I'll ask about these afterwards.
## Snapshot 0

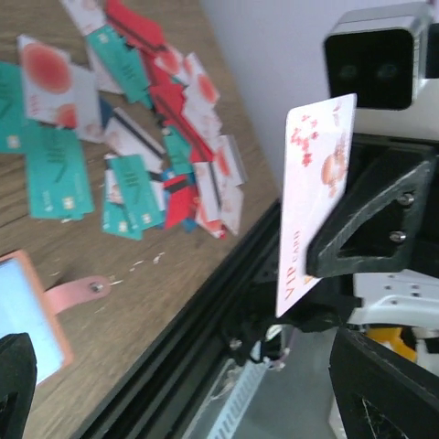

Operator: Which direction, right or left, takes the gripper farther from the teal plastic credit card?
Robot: right
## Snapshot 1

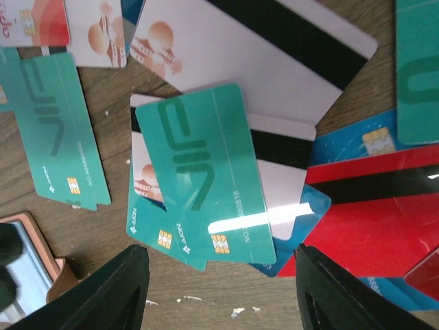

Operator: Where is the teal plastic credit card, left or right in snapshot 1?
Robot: left
